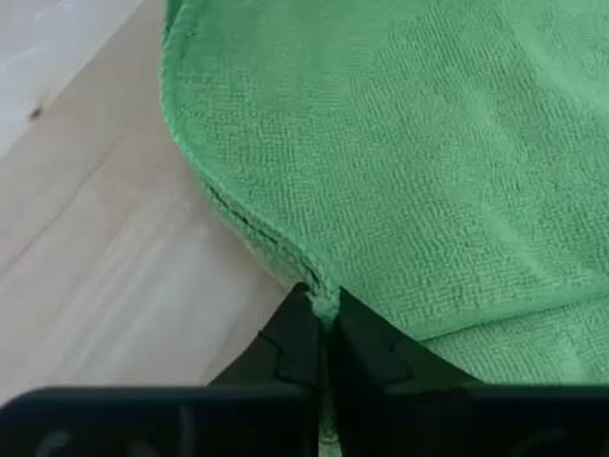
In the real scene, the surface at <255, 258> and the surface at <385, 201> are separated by 4.8 cm, point to point.
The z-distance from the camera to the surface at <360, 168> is 14.3 cm.
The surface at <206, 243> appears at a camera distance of 13.2 cm.
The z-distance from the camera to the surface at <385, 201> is 14.1 cm.
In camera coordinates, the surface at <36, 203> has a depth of 12.7 cm.
